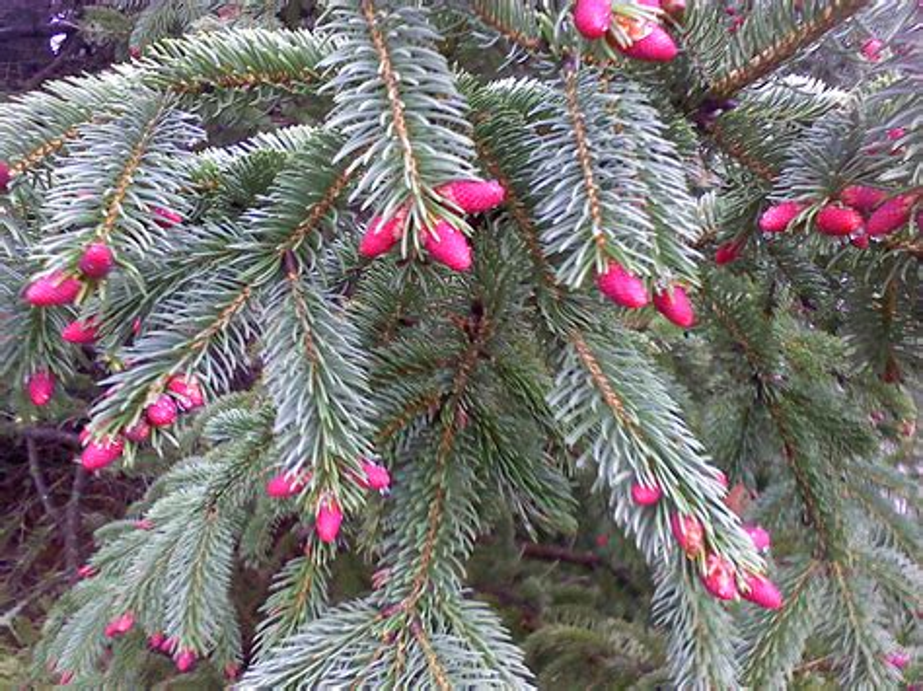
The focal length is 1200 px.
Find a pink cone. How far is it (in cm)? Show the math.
Position in the image: (474, 195)
Edges: (437, 191), (505, 197)
Size in pixels = sqrt((505 - 437)**2 + (197 - 191)**2) = 68 px
True size ~ 2.1 cm
Distance = focal length * true size / size in pixels = 1200 * 2.1 / 68 = 37.1 cm
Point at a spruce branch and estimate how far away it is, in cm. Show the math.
Position in the image: (742, 154)
Edges: (711, 129), (774, 180)
Size in pixels = sqrt((774 - 711)**2 + (180 - 129)**2) = 81 px
True size ~ 2.9 cm
Distance = focal length * true size / size in pixels = 1200 * 2.9 / 81 = 43.0 cm
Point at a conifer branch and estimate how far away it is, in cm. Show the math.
Position in the image: (781, 429)
Edges: (713, 298), (830, 555)
Size in pixels = sqrt((830 - 713)**2 + (555 - 298)**2) = 282 px
True size ~ 11.9 cm
Distance = focal length * true size / size in pixels = 1200 * 11.9 / 282 = 50.6 cm
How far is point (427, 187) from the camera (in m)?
0.344
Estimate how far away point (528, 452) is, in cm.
45.1
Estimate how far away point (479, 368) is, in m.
0.460
